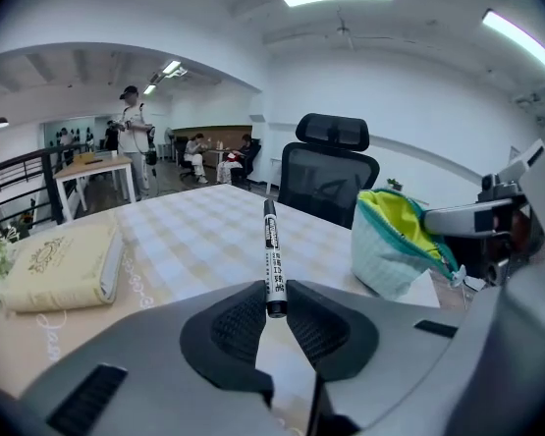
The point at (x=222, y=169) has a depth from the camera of 2941 mm.
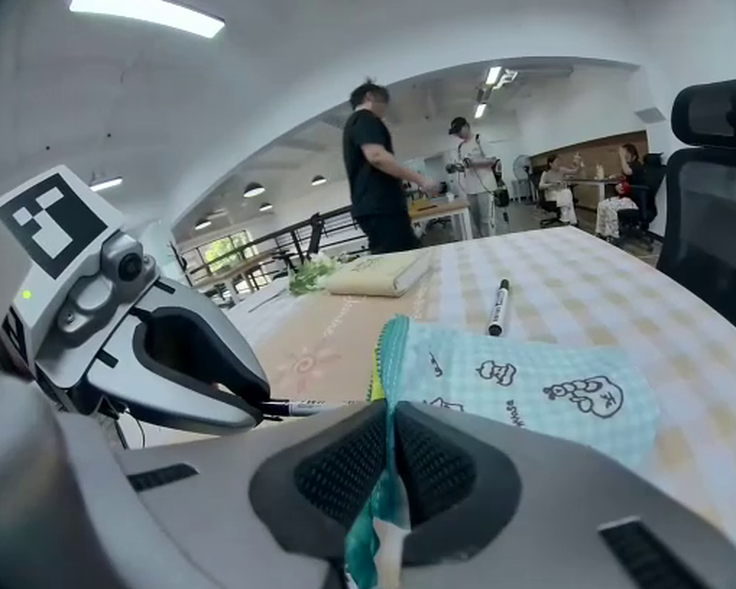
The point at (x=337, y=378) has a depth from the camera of 276 mm.
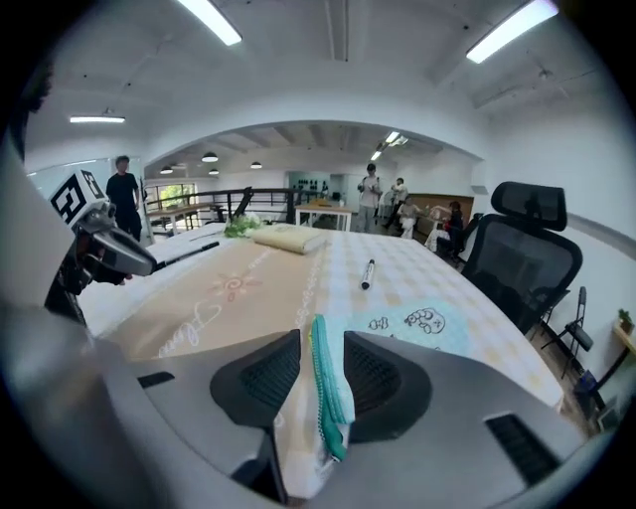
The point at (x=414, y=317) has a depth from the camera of 161 mm.
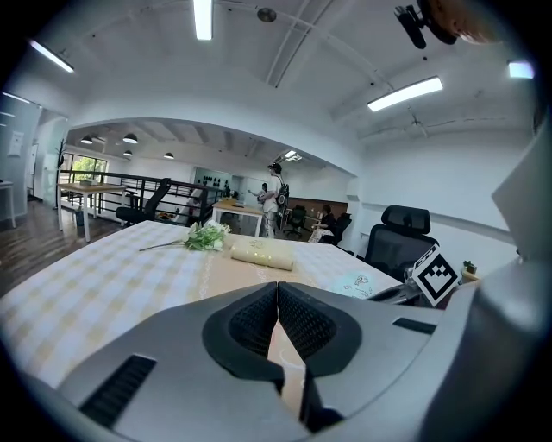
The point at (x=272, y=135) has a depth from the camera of 2405 mm.
